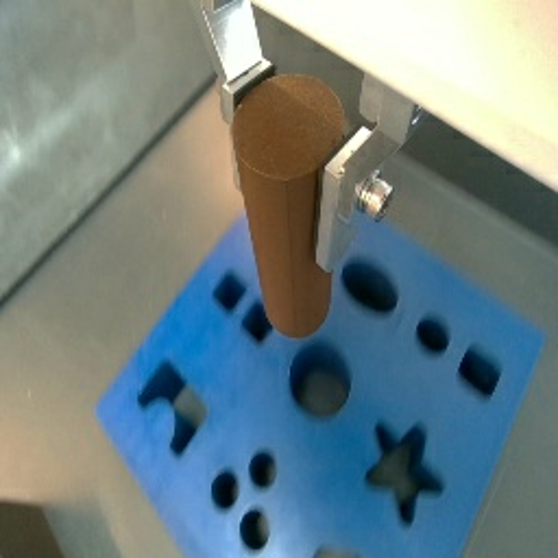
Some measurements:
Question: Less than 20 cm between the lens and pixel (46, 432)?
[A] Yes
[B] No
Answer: B

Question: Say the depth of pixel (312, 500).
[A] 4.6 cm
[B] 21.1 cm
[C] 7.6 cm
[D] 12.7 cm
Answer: B

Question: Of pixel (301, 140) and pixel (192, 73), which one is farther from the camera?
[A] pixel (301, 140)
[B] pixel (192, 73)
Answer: B

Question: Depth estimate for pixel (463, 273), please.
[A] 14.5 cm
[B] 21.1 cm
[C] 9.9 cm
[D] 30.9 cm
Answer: D

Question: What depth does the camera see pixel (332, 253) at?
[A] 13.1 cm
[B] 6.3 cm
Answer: A

